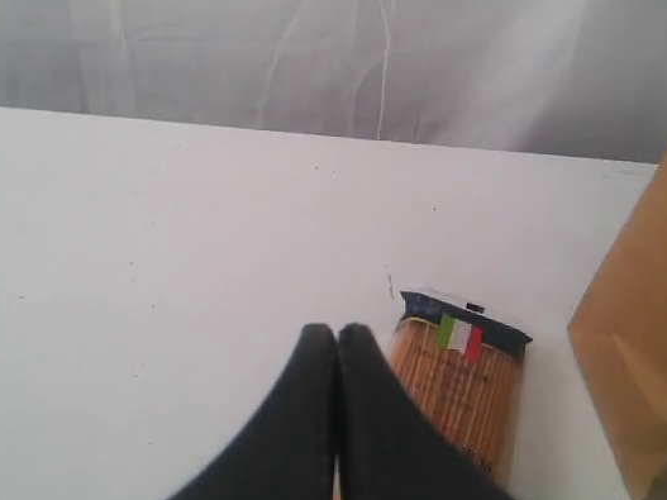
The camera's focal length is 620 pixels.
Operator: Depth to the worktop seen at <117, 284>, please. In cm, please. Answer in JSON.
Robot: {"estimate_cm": 48.5}
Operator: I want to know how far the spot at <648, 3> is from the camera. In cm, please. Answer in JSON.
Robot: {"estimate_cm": 68.9}
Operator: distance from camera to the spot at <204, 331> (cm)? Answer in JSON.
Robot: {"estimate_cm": 45.4}
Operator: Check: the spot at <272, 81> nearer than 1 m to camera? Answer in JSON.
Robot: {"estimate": true}
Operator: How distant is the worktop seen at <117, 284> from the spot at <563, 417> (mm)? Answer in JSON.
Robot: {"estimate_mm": 335}
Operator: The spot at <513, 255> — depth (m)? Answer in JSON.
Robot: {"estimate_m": 0.564}
